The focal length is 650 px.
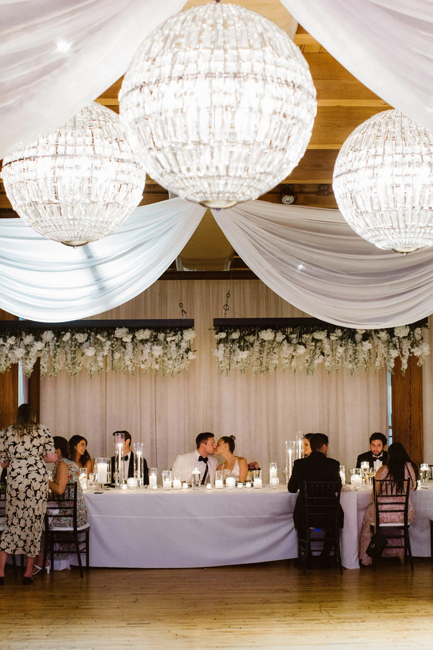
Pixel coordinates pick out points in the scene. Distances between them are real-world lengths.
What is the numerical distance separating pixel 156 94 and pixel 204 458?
592 cm

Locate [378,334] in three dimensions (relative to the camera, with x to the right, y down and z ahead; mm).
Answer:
(1984, 117, 7984)

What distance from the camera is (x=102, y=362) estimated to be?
26.6 ft

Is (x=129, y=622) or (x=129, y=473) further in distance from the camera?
(x=129, y=473)

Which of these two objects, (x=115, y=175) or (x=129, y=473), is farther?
(x=129, y=473)

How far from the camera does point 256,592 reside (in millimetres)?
5602

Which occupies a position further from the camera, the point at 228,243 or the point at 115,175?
the point at 228,243

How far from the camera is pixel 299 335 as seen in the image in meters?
8.12

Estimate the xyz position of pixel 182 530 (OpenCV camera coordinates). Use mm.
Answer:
(-326, 1972, 6273)

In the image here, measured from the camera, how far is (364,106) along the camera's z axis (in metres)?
4.50

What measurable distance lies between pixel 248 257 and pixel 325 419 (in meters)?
5.61

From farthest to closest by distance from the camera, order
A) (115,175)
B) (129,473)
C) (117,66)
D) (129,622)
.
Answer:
(129,473) → (129,622) → (115,175) → (117,66)

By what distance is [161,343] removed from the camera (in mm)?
8117

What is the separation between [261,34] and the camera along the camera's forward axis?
157cm

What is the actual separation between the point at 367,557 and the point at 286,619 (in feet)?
5.73

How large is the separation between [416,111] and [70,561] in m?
5.72

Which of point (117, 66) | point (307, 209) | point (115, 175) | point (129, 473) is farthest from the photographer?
point (129, 473)

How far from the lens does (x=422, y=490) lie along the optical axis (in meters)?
6.73

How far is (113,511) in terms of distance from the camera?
6312 millimetres

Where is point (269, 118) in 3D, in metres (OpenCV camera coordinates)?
(0.12, -0.48, 1.52)

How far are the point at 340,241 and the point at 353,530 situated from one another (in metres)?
3.44

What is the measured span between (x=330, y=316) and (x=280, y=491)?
286 centimetres

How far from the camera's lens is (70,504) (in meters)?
6.22
